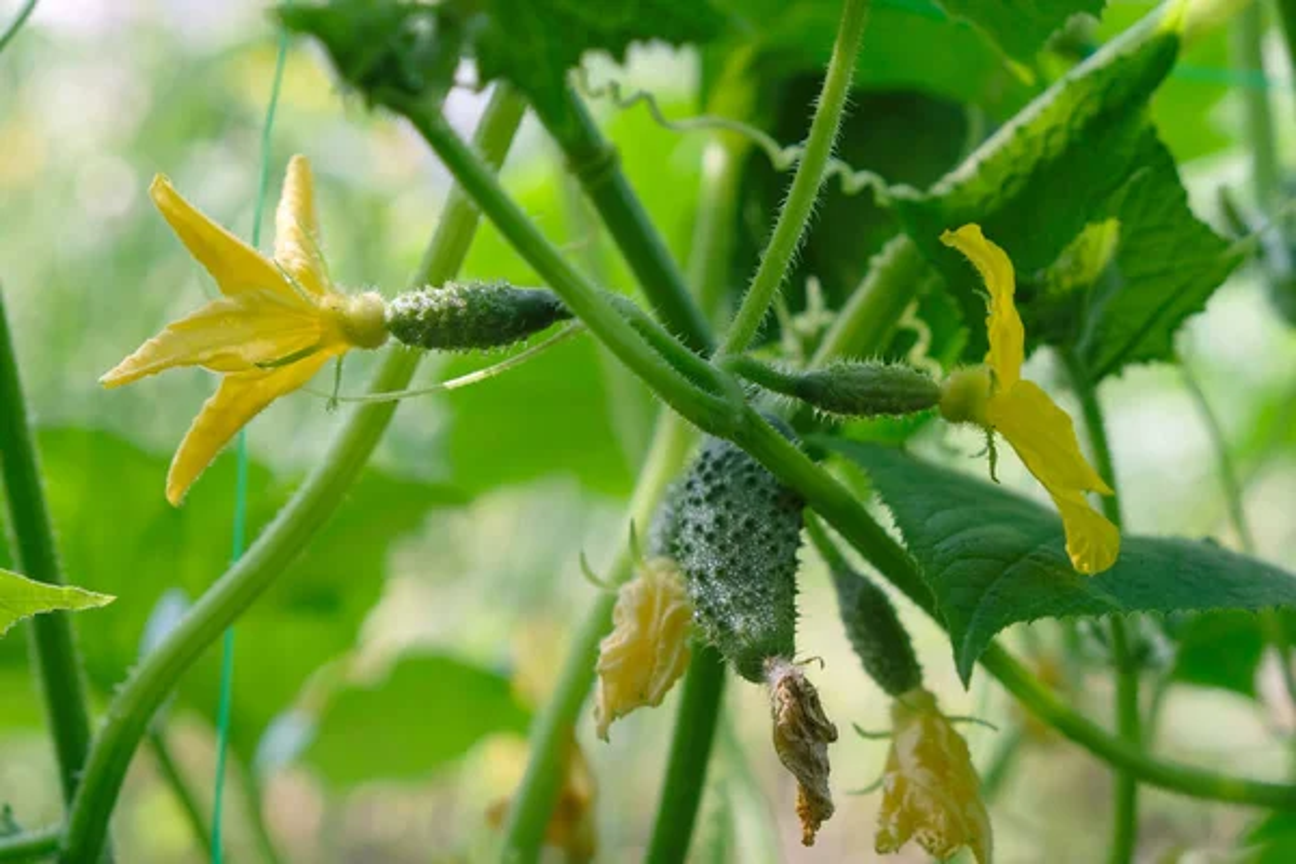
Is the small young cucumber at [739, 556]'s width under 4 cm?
Yep.

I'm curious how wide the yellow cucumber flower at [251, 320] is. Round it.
5 cm.

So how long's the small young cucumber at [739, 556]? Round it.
4 cm.

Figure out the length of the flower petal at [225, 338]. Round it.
3 cm.

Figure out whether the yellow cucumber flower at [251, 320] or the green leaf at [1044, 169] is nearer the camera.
The yellow cucumber flower.

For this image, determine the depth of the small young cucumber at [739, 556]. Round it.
31 cm.

